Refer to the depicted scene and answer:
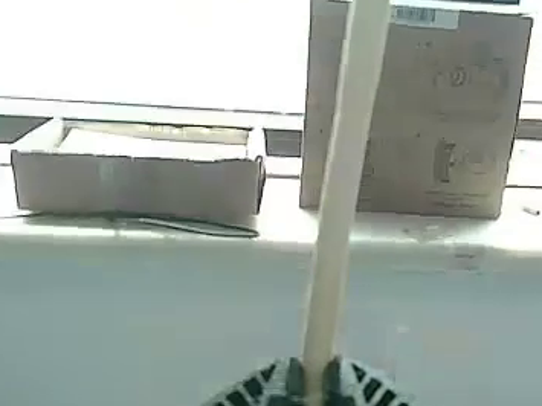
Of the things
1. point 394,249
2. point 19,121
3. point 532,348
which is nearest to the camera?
point 394,249

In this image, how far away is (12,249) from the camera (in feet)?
1.713

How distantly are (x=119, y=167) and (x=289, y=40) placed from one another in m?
0.397

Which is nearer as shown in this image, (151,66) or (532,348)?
(532,348)

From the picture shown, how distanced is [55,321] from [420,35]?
0.356 meters

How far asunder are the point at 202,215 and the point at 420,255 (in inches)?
6.70

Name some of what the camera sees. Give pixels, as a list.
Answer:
- held chopstick [348, 144]

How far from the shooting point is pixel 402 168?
571 mm

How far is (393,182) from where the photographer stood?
576 mm

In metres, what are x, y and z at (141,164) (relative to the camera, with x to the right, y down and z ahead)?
(-0.092, -0.028, 0.515)

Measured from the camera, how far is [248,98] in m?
0.872

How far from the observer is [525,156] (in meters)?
0.762

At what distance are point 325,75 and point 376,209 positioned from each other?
12.1cm

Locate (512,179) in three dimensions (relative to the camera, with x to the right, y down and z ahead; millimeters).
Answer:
(245, -25, 680)

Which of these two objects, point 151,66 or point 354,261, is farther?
point 151,66

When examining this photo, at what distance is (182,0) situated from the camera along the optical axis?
33.30 inches

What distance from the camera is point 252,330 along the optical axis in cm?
55.9

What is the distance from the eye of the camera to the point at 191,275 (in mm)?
538
